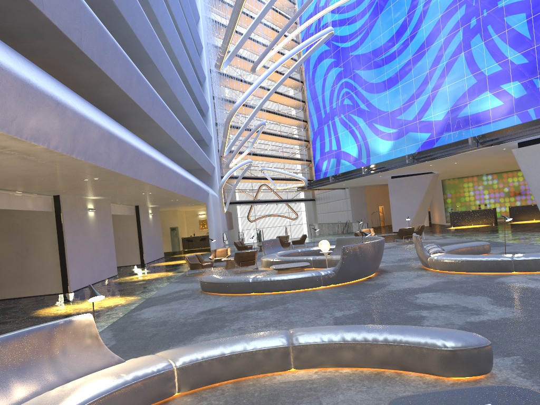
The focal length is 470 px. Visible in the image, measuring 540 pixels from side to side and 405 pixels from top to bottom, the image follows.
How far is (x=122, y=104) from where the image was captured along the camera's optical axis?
57.8 feet

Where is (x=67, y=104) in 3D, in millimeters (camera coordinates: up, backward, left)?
(2047, -8367, 3621)

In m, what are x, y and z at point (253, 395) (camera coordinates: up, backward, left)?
(-1.86, -4.91, 0.17)

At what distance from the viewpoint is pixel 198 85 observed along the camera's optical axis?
3280cm

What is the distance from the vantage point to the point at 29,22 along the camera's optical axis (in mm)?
10409

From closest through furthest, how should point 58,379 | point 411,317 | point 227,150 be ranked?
1. point 58,379
2. point 411,317
3. point 227,150

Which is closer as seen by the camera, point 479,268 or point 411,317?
point 411,317

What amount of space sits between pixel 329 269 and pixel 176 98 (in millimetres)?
15841

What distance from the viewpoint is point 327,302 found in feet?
31.6

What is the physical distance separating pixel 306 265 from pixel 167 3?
1927 centimetres

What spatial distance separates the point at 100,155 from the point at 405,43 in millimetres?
23319

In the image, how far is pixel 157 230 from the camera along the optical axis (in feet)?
103

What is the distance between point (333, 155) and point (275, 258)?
76.0 ft

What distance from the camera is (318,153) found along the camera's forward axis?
1629 inches

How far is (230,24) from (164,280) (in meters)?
9.73

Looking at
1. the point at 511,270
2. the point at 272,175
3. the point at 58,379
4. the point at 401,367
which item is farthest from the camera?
the point at 272,175

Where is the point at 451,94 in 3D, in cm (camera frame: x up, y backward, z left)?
(663, -2504, -973)

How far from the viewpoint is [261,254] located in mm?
25421

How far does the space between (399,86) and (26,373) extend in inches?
1128

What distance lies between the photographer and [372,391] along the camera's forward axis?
15.5 ft

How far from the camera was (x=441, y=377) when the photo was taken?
16.0 ft

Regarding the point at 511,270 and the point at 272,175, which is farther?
the point at 272,175

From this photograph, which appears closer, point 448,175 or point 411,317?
point 411,317
